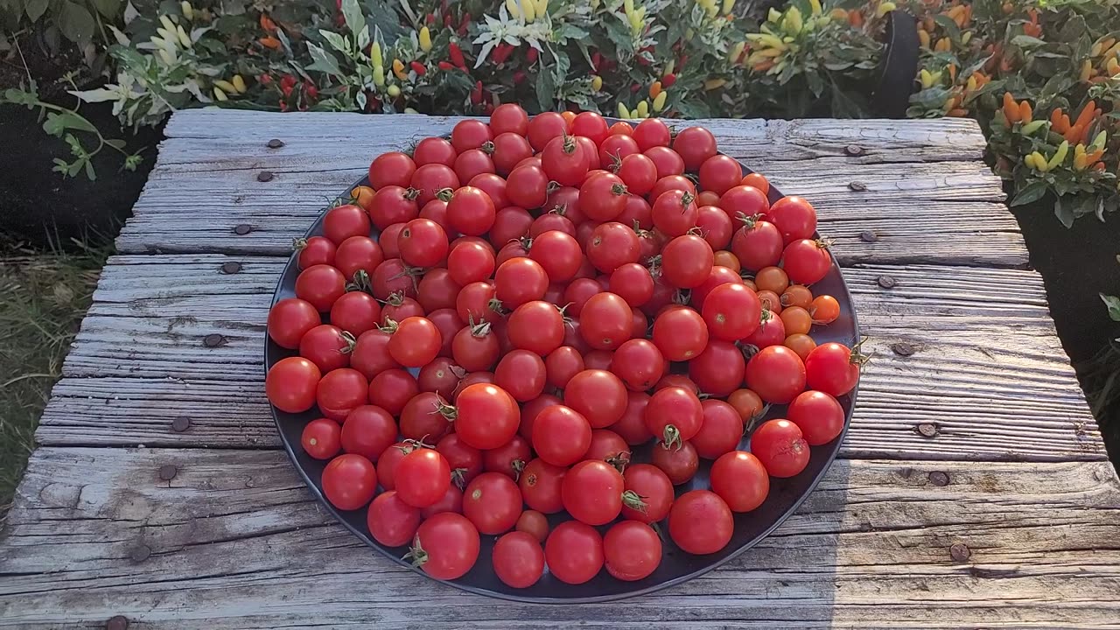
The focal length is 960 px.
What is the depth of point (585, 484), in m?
0.462
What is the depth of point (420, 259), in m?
0.553
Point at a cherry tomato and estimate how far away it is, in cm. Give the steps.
Location: (444, 546)
Edges: (413, 565), (474, 526)
Size in pixels = sqrt((474 - 413)^2 + (565 - 526)^2) = 72 px
True size ≈ 3.5 cm
Distance from the camera = focal length * true size / size in pixels = 960 * 3.5 / 72 = 46.7 cm
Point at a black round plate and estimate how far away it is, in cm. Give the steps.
Location: (600, 583)
Edges: (314, 489), (824, 471)
Size in pixels = sqrt((824 - 314)^2 + (489 - 471)^2) = 510 px
True size ≈ 25.8 cm
Distance from the camera = focal length * true size / size in pixels = 960 * 25.8 / 510 = 48.6 cm
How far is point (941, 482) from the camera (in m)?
0.559
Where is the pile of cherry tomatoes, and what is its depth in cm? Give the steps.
Location: (558, 346)
Edges: (271, 369), (836, 315)
Size in pixels = sqrt((836 - 271)^2 + (369 - 315)^2) = 568 px
True size ≈ 30.6 cm
Distance from the camera = focal length * true size / size in pixels = 960 * 30.6 / 568 = 51.7 cm
